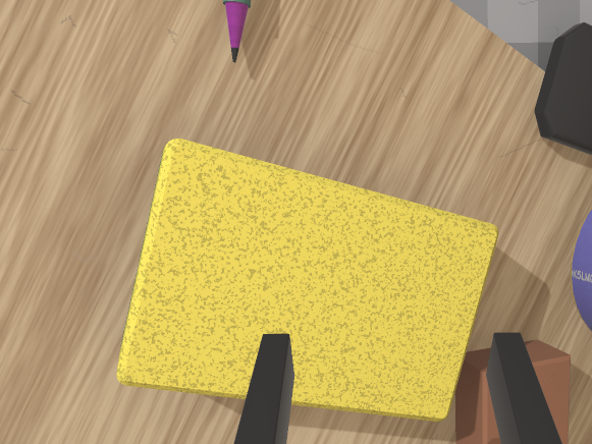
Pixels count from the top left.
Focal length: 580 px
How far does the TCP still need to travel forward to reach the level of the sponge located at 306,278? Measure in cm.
About 5.0 centimetres.
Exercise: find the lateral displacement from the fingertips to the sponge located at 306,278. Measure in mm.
Left 22 millimetres.
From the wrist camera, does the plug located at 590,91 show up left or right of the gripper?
Right.
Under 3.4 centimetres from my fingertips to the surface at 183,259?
No.
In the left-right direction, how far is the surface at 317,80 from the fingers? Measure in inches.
Left 0.8 inches.
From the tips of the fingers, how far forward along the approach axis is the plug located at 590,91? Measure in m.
About 0.124 metres.
